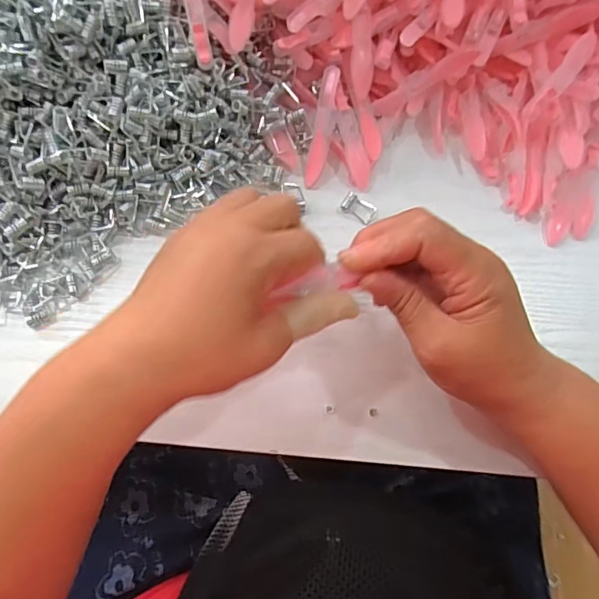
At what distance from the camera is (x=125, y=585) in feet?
1.269

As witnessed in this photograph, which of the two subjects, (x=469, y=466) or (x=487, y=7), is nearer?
(x=469, y=466)

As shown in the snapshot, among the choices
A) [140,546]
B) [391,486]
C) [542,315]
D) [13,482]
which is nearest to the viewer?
[13,482]

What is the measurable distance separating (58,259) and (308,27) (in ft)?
0.744

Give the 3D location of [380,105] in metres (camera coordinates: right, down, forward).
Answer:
(0.058, -0.140, 0.354)

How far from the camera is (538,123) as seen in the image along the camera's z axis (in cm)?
34.8

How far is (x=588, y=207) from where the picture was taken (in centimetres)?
34.9

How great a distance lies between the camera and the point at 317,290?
256 mm

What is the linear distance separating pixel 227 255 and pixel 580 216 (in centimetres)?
26.6

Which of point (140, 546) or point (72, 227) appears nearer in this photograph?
point (72, 227)

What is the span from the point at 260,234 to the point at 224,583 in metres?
0.228

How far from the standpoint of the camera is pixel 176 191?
0.339m

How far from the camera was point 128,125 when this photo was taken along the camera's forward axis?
314 mm

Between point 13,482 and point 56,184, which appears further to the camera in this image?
point 56,184

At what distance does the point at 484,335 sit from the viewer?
236 mm

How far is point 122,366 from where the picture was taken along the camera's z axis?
209 mm

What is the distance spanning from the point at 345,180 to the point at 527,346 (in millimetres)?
176

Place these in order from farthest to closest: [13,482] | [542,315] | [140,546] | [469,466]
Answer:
[140,546] → [542,315] → [469,466] → [13,482]

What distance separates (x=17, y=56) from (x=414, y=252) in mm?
262

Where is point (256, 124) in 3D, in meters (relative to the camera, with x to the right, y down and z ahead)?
(-0.031, -0.123, 0.347)

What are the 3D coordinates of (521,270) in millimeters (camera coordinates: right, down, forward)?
(153, -20, 339)

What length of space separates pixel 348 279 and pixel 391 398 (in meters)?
0.092

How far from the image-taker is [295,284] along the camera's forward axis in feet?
0.827
